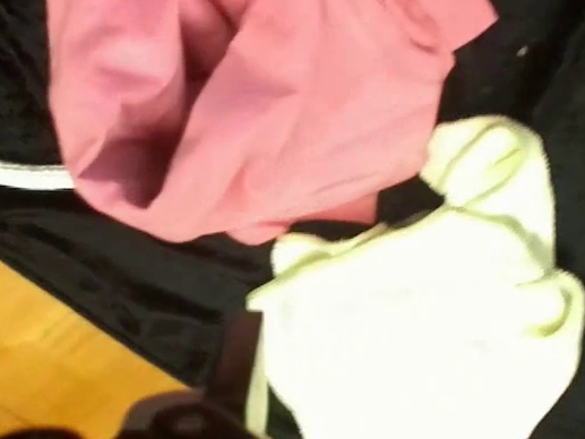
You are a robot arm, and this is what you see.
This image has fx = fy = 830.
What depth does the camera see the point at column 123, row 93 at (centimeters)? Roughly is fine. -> 34 cm.
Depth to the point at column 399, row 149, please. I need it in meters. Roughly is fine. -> The camera is 0.41 m from the point at column 399, row 149.
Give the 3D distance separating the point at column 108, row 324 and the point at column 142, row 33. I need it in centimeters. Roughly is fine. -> Looks like 25 cm.
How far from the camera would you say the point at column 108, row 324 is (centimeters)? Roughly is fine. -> The camera is 54 cm from the point at column 108, row 324.
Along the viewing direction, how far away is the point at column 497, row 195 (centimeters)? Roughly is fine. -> About 40 cm.
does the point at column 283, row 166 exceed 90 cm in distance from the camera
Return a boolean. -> false
